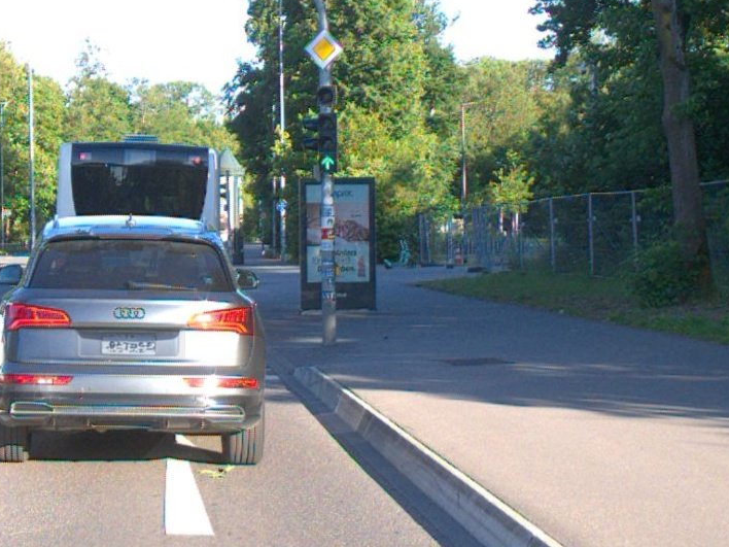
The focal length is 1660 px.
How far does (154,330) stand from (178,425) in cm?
59

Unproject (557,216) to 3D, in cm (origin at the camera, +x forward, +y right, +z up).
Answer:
(4175, 472, 133)

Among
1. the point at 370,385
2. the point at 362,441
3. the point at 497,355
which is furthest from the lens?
the point at 497,355

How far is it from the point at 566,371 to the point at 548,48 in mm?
24635

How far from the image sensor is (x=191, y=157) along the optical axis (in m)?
25.0

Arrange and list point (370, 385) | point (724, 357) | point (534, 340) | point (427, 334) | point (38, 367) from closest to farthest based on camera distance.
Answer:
1. point (38, 367)
2. point (370, 385)
3. point (724, 357)
4. point (534, 340)
5. point (427, 334)

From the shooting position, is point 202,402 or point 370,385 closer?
point 202,402

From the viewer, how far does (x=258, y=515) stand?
30.3 ft

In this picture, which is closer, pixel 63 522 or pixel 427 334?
pixel 63 522

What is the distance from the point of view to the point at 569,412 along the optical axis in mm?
13087

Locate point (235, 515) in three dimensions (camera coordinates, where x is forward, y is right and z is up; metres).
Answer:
(9.17, -0.71, -1.27)

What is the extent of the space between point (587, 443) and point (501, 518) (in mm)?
2475

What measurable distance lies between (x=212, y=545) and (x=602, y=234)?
1323 inches

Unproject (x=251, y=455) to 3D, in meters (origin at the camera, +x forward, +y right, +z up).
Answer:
(10.99, -0.74, -1.15)

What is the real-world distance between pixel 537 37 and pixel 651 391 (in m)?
26.8

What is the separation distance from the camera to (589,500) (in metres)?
8.89

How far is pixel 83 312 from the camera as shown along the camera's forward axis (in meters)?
10.3

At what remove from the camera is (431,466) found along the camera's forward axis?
1078cm

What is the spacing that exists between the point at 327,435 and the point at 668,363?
5.21 meters

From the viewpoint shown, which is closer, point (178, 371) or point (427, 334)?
point (178, 371)

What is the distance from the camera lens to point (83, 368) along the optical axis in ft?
33.8

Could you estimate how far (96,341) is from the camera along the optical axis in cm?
1031

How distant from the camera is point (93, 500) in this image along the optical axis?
9.65 metres
